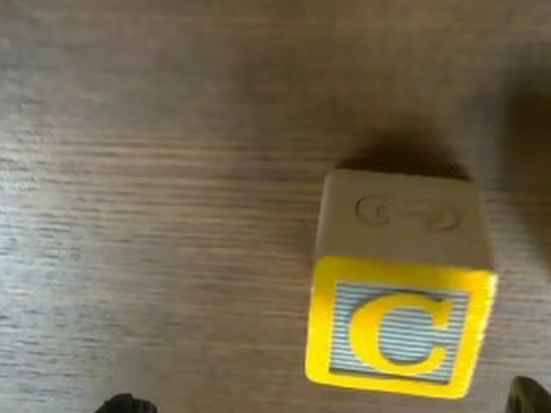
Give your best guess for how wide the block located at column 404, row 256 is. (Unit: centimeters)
3.0

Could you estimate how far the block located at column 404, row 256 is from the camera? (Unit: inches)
4.1

